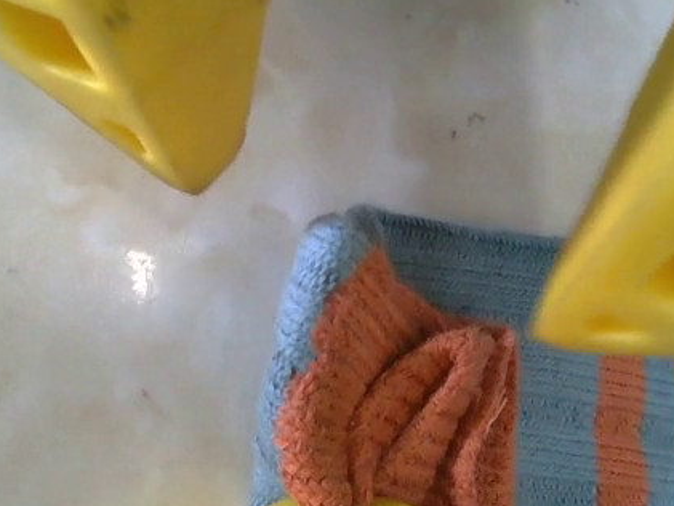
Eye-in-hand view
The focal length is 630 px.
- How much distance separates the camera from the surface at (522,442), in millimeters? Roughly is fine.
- 111 mm
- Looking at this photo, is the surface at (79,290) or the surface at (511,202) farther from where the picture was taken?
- the surface at (511,202)
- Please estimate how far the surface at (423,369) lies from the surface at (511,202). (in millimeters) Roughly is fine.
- 42 mm
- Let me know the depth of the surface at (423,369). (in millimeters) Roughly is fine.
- 99 mm
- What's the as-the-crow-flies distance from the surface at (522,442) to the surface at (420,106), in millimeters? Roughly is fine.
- 64 mm
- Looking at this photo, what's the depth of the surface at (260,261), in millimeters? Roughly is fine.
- 106 mm
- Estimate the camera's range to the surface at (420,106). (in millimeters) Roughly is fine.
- 120 mm
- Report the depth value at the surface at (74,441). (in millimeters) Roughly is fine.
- 92 mm
